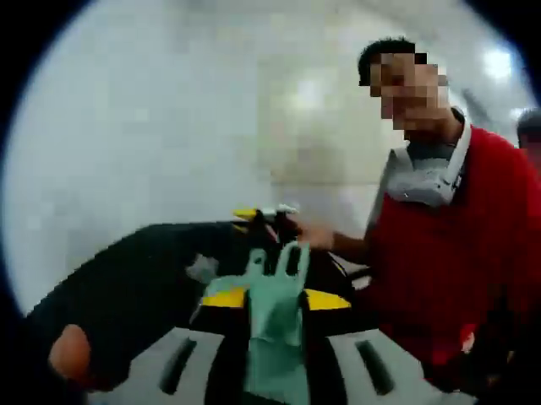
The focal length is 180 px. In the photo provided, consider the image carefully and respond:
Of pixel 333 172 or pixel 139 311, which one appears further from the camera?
pixel 333 172

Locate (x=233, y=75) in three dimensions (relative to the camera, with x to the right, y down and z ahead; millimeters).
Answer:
(-192, -603, 648)

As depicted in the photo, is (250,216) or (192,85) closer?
(250,216)

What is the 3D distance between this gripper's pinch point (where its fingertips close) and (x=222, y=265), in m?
0.274

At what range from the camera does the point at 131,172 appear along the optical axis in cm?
58.1

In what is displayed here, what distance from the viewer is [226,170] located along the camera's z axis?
0.722 metres

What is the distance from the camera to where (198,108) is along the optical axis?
0.655 meters

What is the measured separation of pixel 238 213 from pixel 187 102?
2.020ft

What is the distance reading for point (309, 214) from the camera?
0.794 meters

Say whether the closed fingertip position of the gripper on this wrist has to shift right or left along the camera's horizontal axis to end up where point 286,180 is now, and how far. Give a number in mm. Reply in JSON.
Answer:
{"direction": "right", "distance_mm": 52}

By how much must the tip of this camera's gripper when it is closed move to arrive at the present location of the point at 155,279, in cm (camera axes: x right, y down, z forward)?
(-24.2, 10.1, 16.0)

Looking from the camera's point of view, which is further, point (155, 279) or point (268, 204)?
point (268, 204)

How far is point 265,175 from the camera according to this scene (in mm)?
745

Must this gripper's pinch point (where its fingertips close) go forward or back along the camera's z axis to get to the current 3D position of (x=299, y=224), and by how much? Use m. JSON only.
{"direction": "forward", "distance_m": 0.328}

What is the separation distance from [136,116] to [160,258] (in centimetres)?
65.4

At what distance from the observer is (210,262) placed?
30.4 cm

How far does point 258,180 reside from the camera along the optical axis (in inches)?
29.36

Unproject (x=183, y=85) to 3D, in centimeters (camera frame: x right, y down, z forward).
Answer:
(-43.5, -56.8, 61.6)

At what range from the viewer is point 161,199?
2.276 feet

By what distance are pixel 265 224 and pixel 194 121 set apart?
56.5cm

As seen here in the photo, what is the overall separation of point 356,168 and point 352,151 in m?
0.081

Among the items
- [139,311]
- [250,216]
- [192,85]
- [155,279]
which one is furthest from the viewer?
[192,85]

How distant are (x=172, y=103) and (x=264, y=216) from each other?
0.693m

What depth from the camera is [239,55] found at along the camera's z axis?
24.55 inches

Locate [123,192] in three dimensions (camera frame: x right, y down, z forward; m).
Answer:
(-0.622, -0.054, 0.537)

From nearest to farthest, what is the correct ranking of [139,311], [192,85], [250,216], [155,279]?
[139,311] → [155,279] → [250,216] → [192,85]

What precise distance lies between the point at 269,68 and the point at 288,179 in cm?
54.1
